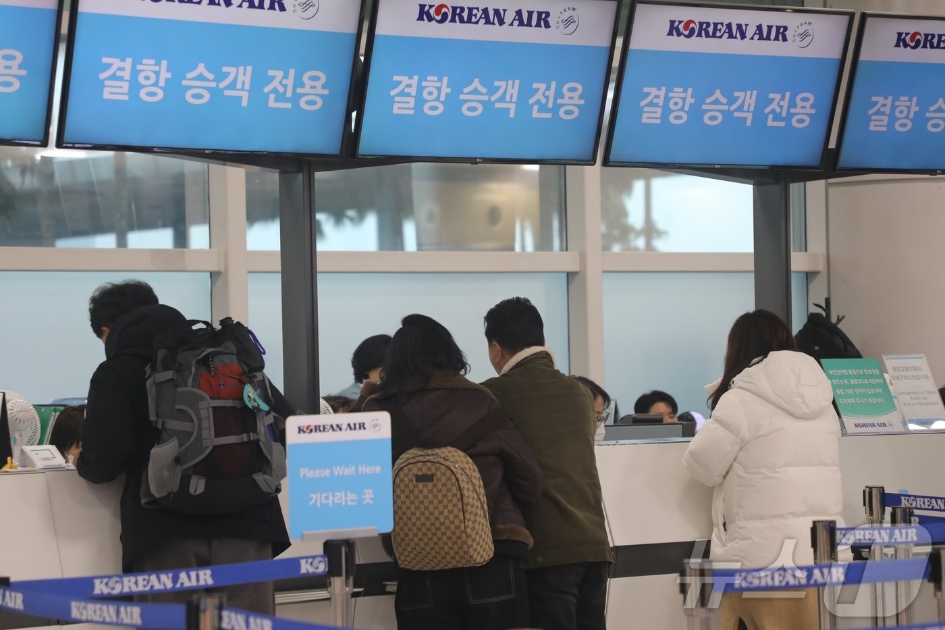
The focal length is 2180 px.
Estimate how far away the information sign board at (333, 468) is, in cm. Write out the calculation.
Edges: (338, 414), (338, 539)
Actual span ≈ 28.5 cm
Span in the image = 539 − 414 = 125 px
Depth = focal length × actual span / span in the image = 2180 × 28.5 / 125 = 497.0 cm
